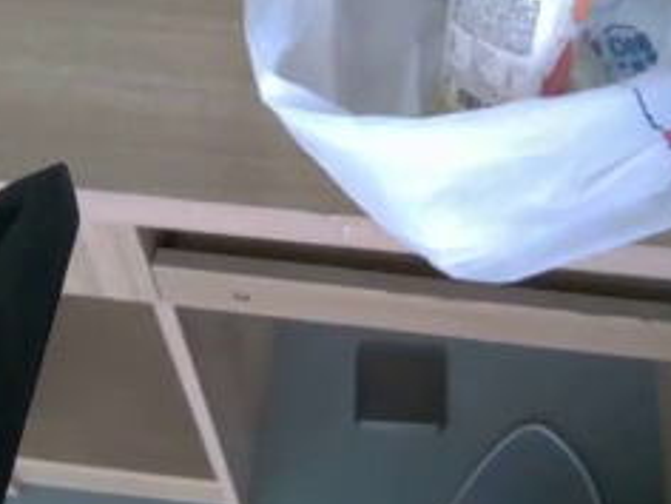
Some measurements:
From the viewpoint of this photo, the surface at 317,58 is 47.2 cm away.
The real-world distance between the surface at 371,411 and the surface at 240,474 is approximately 21.2 cm.
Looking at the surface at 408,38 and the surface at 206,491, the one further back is the surface at 206,491.
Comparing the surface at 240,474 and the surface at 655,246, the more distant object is the surface at 240,474.
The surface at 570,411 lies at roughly 117.3 cm from the camera.
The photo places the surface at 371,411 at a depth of 117.5 cm.
